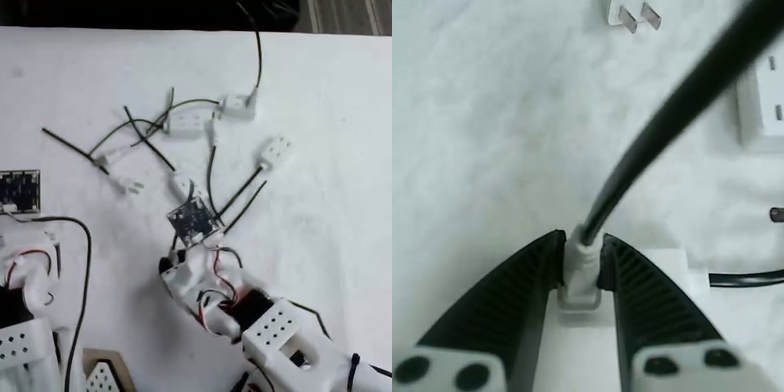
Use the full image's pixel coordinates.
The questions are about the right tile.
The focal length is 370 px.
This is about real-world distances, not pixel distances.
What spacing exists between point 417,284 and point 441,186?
4.6cm

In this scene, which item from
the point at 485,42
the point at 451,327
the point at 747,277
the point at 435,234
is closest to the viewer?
the point at 451,327

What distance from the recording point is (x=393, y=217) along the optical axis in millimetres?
175

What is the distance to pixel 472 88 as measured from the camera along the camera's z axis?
7.51 inches

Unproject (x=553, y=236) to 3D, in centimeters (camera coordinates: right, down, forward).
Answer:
(-1.2, 1.4, 13.2)

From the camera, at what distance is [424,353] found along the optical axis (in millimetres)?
76

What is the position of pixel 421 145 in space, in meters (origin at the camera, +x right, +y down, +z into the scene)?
(-0.082, -0.025, 0.184)

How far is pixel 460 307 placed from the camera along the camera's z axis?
9.4 centimetres

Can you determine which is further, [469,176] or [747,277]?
[469,176]

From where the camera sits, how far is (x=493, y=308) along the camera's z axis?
94 mm

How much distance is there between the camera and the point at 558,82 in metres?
0.185

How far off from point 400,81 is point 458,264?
10.6 centimetres

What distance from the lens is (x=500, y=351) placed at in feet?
0.265

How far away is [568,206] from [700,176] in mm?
60

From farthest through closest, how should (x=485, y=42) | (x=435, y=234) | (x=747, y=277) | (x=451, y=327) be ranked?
(x=485, y=42) > (x=435, y=234) > (x=747, y=277) > (x=451, y=327)

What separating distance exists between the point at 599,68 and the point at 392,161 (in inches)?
4.43

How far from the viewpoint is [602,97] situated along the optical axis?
179 mm

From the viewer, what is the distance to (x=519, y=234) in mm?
166

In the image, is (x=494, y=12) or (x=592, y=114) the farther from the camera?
(x=494, y=12)

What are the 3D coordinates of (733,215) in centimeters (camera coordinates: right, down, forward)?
(6.1, 0.8, 15.6)

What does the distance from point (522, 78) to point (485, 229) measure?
7.9 centimetres

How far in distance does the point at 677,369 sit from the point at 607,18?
6.58 inches

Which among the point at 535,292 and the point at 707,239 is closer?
the point at 535,292
